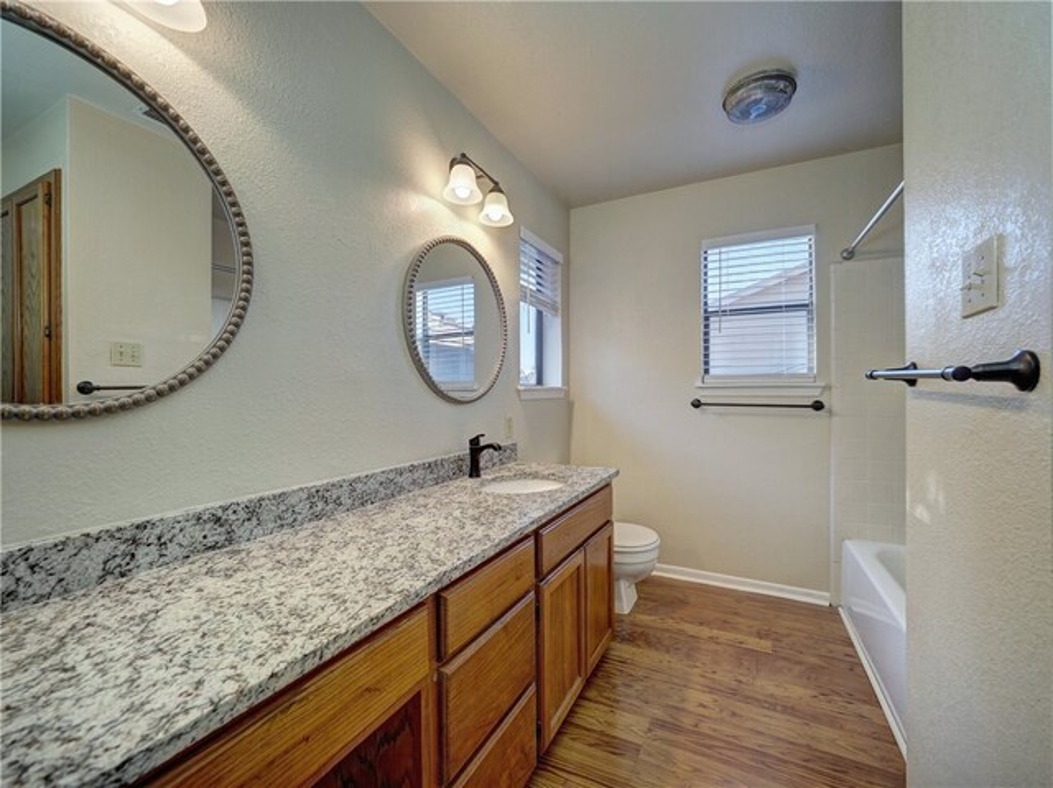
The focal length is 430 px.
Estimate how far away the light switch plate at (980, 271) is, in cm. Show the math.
Edges: (980, 241), (980, 314)
Actual size ≈ 11.9 cm
Size in the image = 314 − 241 = 73 px
Depth = focal length × actual size ÷ size in the image = 430 × 11.9 ÷ 73 = 70.1 cm
